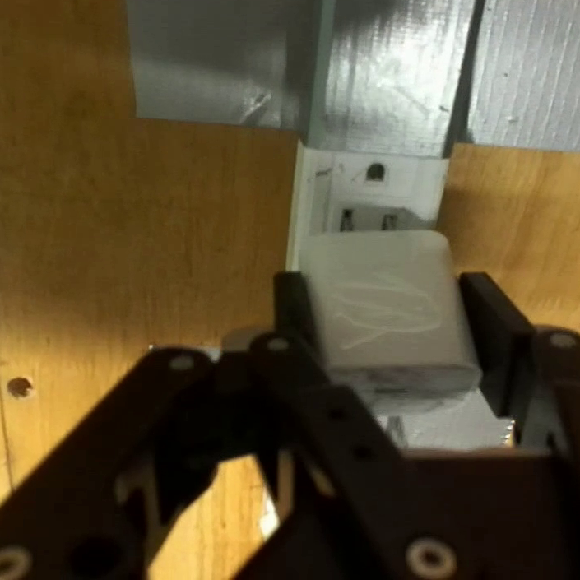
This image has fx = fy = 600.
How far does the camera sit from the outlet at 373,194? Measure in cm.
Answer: 18.0 cm
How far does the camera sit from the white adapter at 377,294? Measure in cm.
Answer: 15.9 cm
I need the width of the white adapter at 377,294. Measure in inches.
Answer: 1.5 in
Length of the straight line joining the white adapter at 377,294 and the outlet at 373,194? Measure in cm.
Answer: 3.7 cm
